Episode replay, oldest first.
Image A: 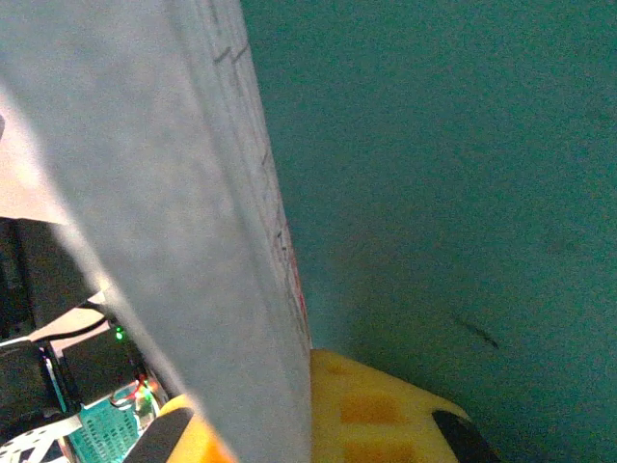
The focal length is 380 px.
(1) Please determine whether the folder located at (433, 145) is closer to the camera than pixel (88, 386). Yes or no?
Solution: Yes
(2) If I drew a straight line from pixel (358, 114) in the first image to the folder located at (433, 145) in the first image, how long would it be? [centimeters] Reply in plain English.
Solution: The direct distance between pixel (358, 114) in the first image and the folder located at (433, 145) in the first image works out to 1.5 cm.
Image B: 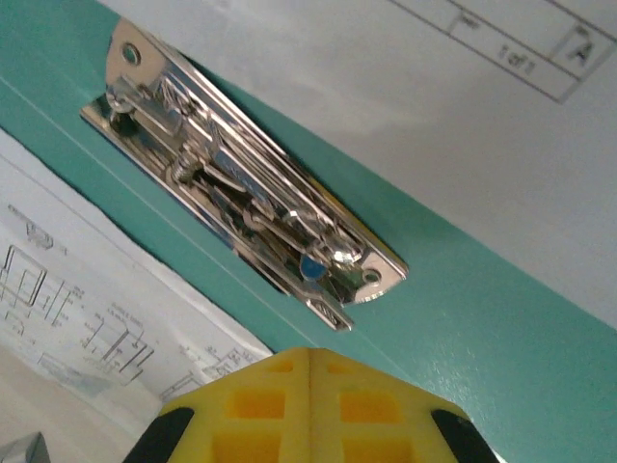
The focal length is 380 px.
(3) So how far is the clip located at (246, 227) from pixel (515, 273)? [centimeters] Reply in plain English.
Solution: As the crow flies, the clip located at (246, 227) to pixel (515, 273) is 7.6 cm.
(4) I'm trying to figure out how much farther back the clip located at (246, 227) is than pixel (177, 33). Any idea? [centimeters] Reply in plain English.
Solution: Along the depth axis, the clip located at (246, 227) lies beyond pixel (177, 33) by 2.7 cm.
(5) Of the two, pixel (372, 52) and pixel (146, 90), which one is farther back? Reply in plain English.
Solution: Seen from the camera, of pixel (372, 52) and pixel (146, 90) the further one is pixel (146, 90).
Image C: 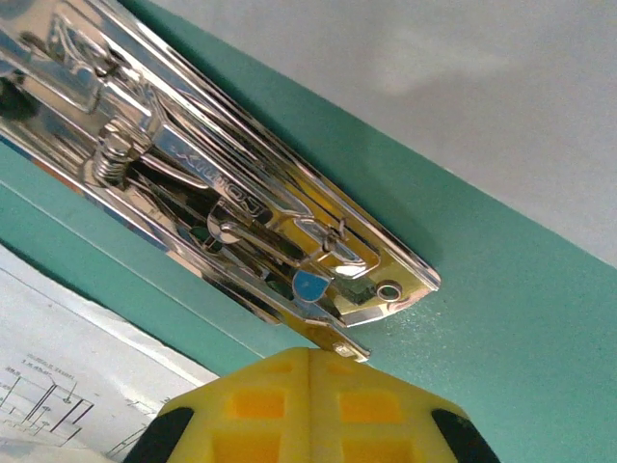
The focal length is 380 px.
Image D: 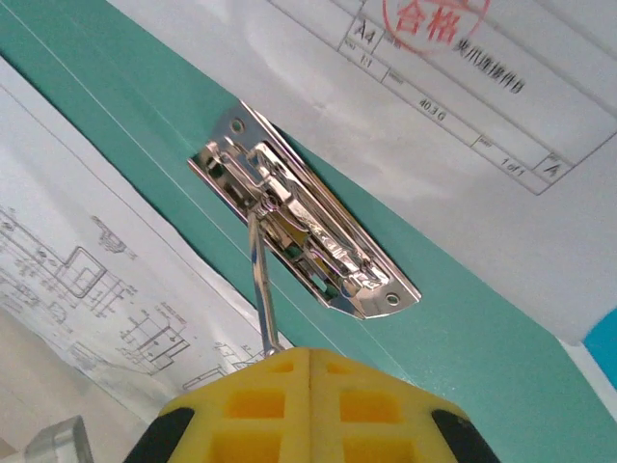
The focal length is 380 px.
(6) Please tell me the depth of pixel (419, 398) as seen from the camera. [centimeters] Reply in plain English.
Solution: Looking through the camera, pixel (419, 398) is about 6.7 cm away.
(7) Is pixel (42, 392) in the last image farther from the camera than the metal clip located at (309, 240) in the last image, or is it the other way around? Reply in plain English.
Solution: Given pixel (42, 392) in the last image and the metal clip located at (309, 240) in the last image, the farther one from the lens is pixel (42, 392) in the last image.
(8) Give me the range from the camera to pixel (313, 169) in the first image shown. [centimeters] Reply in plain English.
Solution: Pixel (313, 169) in the first image shown appears at a camera distance of 8.0 cm.
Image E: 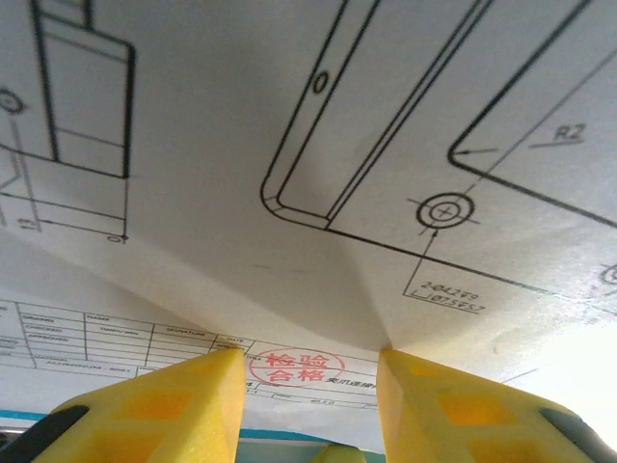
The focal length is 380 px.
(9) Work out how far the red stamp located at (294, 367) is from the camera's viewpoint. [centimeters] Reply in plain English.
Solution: The camera depth at the red stamp located at (294, 367) is 9.4 cm.
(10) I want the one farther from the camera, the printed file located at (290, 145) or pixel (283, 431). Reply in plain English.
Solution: Depth comparison of the printed file located at (290, 145) and pixel (283, 431): the farther is pixel (283, 431).
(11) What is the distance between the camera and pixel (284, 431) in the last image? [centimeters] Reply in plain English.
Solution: From where the picture was taken, pixel (284, 431) in the last image is about 13.9 cm away.
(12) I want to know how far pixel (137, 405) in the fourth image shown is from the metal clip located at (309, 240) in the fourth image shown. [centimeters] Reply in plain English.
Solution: The 3D distance between pixel (137, 405) in the fourth image shown and the metal clip located at (309, 240) in the fourth image shown comes to 24.7 cm.
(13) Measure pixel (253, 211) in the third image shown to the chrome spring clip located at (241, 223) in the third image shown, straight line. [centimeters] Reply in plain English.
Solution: Straight-line distance, pixel (253, 211) in the third image shown to the chrome spring clip located at (241, 223) in the third image shown: 0.4 cm.
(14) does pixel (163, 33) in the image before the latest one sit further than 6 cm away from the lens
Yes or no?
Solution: Yes
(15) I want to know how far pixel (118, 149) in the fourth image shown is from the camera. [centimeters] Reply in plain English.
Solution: The depth of pixel (118, 149) in the fourth image shown is 16.1 cm.
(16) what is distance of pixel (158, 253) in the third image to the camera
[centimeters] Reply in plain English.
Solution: From the lens, pixel (158, 253) in the third image is about 9.4 cm away.
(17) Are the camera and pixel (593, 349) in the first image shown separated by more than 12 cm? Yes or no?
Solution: No
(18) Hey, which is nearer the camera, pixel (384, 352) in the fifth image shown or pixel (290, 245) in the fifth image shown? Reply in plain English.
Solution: Of pixel (384, 352) in the fifth image shown and pixel (290, 245) in the fifth image shown, the lower depth value goes to pixel (290, 245) in the fifth image shown.
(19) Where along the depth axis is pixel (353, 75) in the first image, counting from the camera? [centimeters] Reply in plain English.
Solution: Along the camera's viewing axis, pixel (353, 75) in the first image is 6.4 cm out.
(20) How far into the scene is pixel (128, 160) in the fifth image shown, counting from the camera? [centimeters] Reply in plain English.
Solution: Pixel (128, 160) in the fifth image shown has a depth from the camera of 4.7 cm.
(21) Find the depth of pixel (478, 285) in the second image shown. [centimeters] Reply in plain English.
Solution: The z-distance from the camera to pixel (478, 285) in the second image shown is 10.3 cm.
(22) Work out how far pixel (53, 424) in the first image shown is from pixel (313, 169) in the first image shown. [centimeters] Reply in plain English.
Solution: The real-world distance between pixel (53, 424) in the first image shown and pixel (313, 169) in the first image shown is approximately 37.5 cm.
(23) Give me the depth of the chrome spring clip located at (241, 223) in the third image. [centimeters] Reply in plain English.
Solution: Along the camera's viewing axis, the chrome spring clip located at (241, 223) in the third image is 8.1 cm out.
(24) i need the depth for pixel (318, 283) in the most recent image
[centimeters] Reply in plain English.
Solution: Along the camera's viewing axis, pixel (318, 283) in the most recent image is 6.6 cm out.
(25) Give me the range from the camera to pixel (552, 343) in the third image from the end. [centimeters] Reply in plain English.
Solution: The distance between the lens and pixel (552, 343) in the third image from the end is 8.7 cm.
